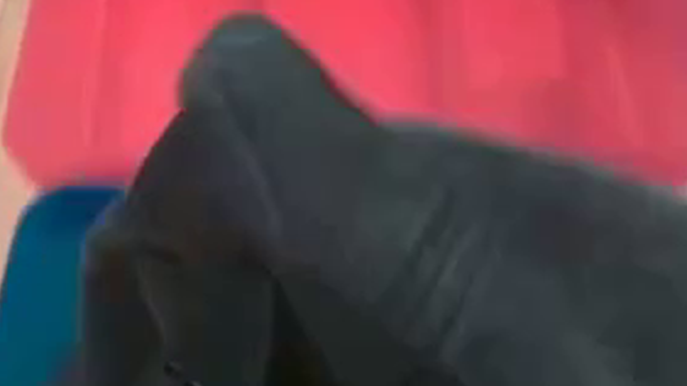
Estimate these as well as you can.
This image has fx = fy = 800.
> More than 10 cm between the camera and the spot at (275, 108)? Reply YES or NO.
YES.
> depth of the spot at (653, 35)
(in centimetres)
Around 34 cm.
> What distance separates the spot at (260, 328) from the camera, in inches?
Around 3 in.
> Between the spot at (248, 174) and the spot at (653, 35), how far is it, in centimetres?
Around 27 cm.
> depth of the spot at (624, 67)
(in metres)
Around 0.37 m.
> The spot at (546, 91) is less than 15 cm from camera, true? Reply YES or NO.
NO.
